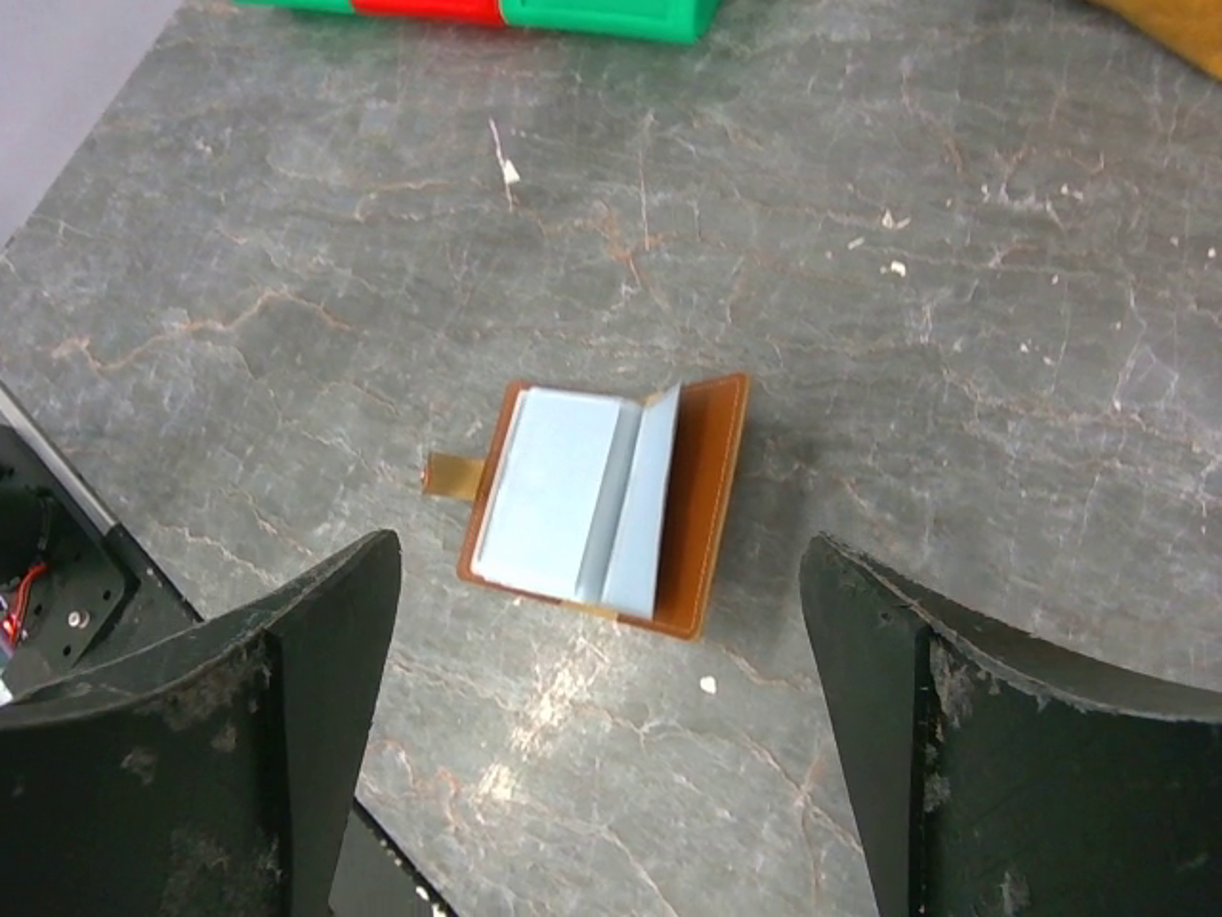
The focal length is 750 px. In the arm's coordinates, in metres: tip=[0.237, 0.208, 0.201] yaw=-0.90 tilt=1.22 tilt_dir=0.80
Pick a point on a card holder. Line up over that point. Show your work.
Card holder: at (701, 463)
Going straight down, the gripper lands at: (748, 630)
Offset right in the picture: about -0.005 m
Offset up in the picture: about 0.059 m
Picture right, in the arm's axes = (cos(yaw), sin(yaw)) = (cos(-0.90), sin(-0.90)) = (0.622, -0.783)
Picture up, in the arm's axes = (-sin(yaw), cos(yaw)) = (0.783, 0.622)
Move = offset right * picture right + offset up * picture up = -0.005 * (0.622, -0.783) + 0.059 * (0.783, 0.622) = (0.043, 0.041) m
Goal = tip + move = (0.237, 0.208) + (0.043, 0.041) = (0.280, 0.249) m
Length of the move = sqrt(0.043^2 + 0.041^2) = 0.059 m
Lined up before the move (within 0.02 m)? 0.059 >= 0.02, so no
